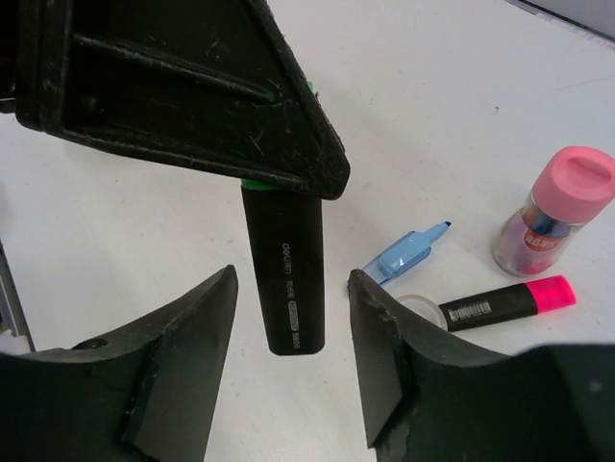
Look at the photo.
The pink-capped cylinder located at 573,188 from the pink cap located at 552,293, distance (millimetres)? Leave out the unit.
111
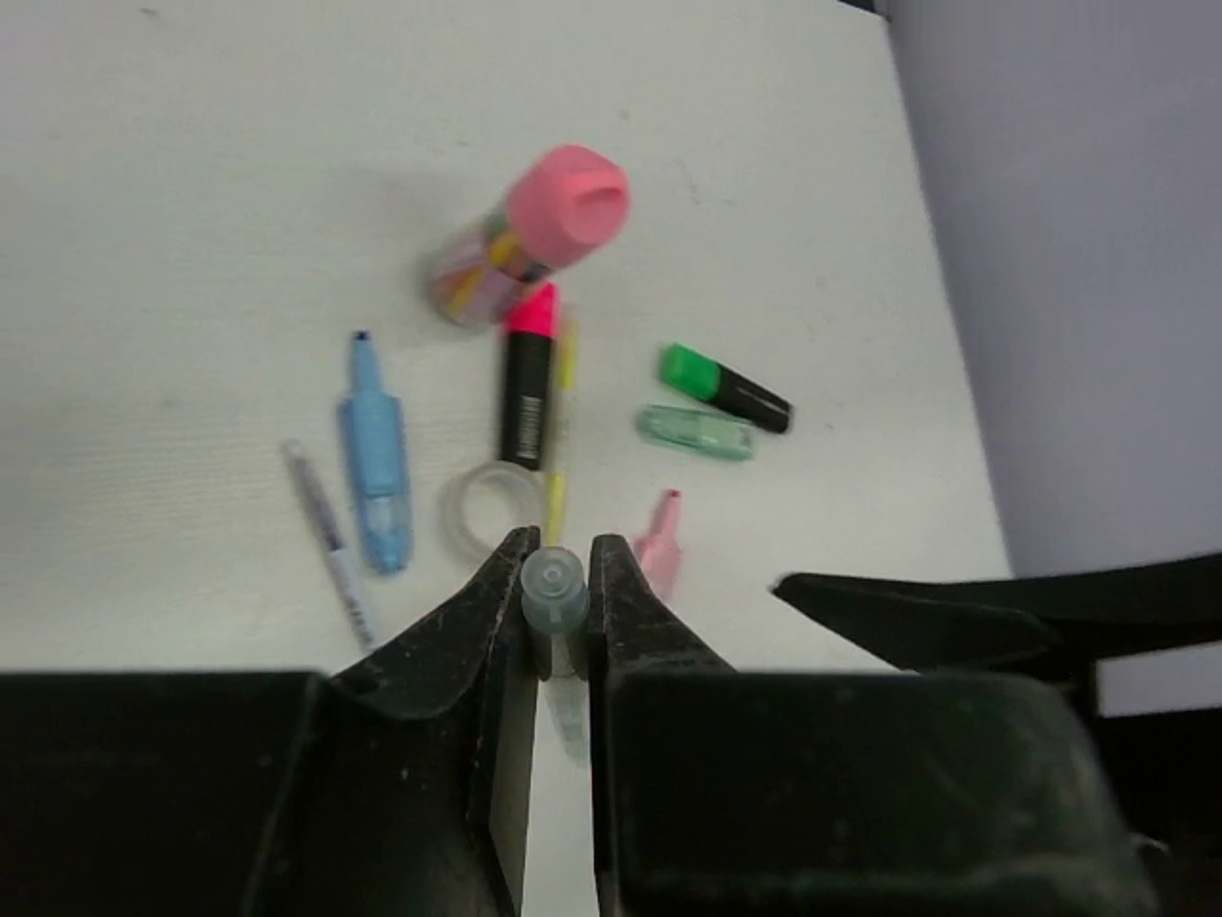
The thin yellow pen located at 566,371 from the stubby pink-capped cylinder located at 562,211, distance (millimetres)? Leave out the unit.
143
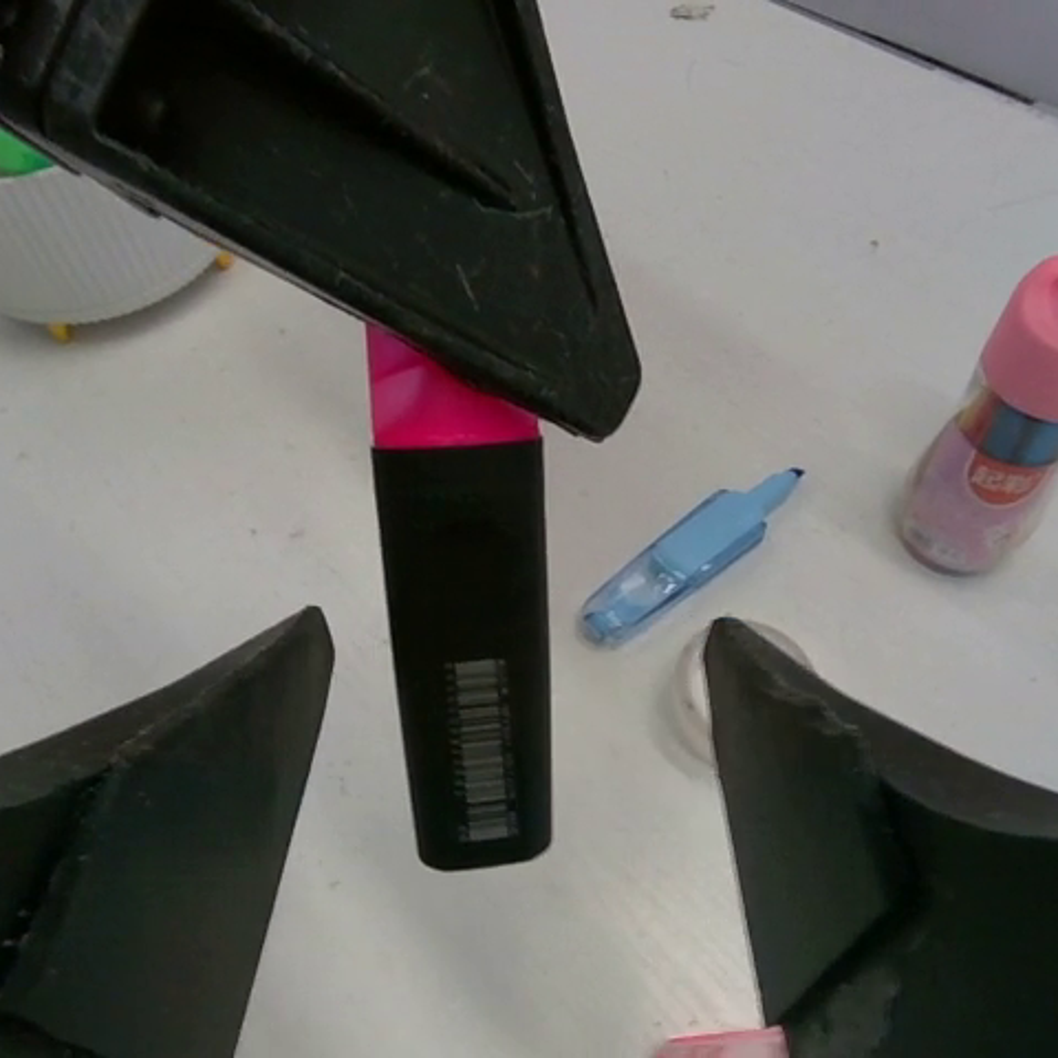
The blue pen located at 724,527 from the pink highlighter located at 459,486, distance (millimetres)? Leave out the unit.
227
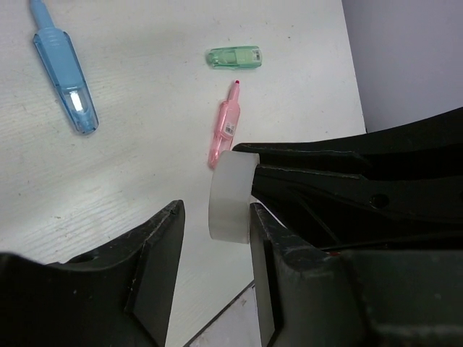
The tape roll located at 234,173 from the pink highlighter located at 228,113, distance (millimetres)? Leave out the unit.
215
